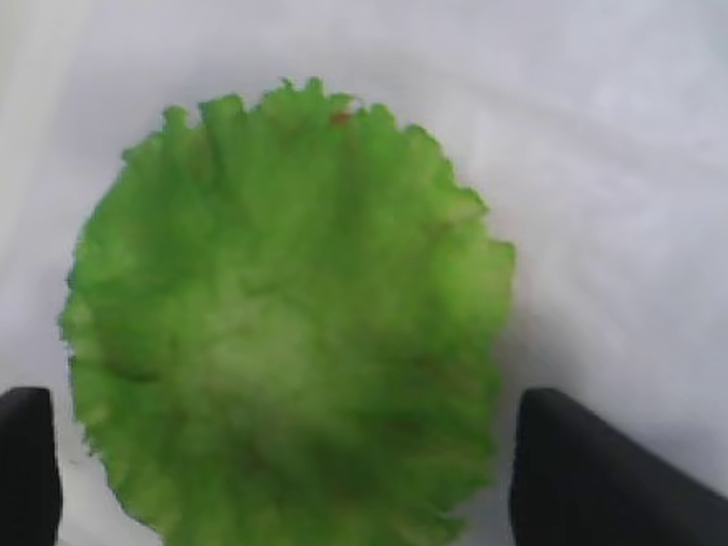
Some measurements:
the lettuce at [288, 340] separation from fingertips: 0.058 m.
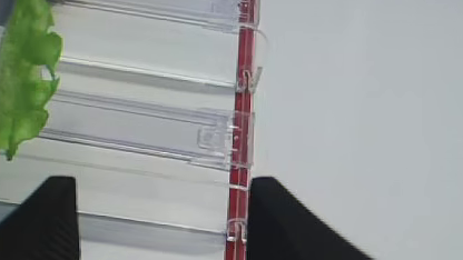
the red strip at [240, 120] separation from fingertips: 0.230 m.
